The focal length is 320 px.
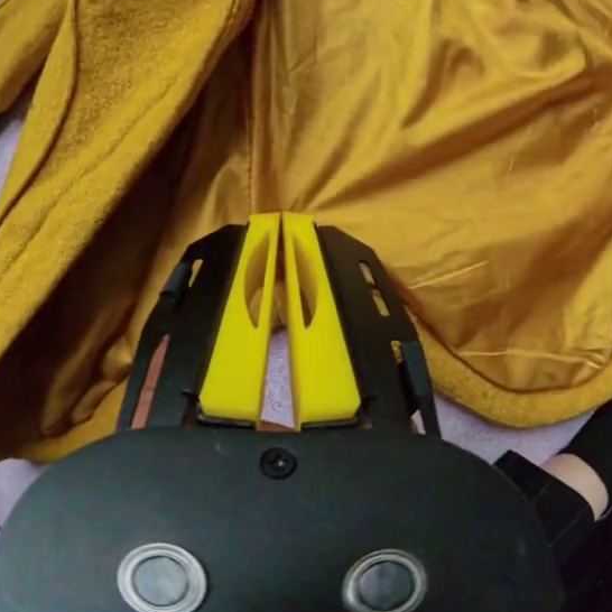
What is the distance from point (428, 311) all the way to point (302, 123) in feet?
0.429

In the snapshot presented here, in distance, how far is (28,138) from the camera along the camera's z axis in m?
0.129

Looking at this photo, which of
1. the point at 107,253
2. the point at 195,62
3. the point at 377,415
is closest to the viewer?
the point at 377,415

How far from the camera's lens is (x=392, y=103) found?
152 mm

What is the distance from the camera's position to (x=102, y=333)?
0.567ft

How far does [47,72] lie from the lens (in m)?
0.117

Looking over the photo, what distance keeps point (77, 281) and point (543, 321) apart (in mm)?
299

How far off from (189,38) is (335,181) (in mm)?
126

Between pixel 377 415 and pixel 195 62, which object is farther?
pixel 195 62

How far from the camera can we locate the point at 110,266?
0.539 feet

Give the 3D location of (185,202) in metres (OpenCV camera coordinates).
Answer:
(-0.070, -0.058, 0.166)

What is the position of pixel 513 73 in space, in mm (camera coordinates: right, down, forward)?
(142, -136, 141)

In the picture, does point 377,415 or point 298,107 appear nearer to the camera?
point 377,415

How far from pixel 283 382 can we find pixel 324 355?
11.8 cm

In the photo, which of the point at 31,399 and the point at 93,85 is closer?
the point at 93,85

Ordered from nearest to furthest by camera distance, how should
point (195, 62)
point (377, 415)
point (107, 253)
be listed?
point (377, 415)
point (195, 62)
point (107, 253)

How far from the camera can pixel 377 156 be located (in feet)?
0.525

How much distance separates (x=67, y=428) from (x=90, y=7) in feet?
1.003

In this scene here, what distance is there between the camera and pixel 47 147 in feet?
0.424

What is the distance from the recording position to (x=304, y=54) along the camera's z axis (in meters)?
0.151

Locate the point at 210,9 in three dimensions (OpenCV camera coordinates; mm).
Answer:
(-56, -179, 128)

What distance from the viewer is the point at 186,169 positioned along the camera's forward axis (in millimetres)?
160

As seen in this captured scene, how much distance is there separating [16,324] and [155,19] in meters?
0.203
